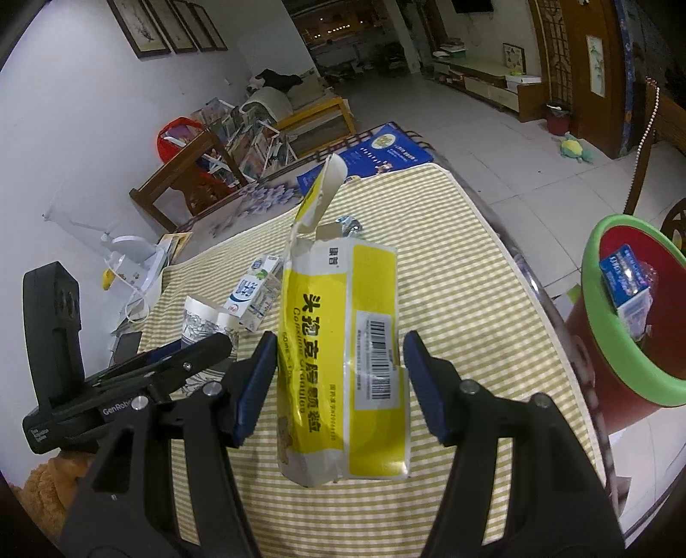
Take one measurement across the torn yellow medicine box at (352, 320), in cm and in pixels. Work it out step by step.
Actual size ≈ 5.2 cm
Opposite edges: (279, 323), (397, 319)
Apparent size = √((397 - 279)² + (323 - 319)²) = 118 px
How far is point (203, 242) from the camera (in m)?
0.60
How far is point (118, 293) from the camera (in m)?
0.53
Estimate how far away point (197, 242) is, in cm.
61.6
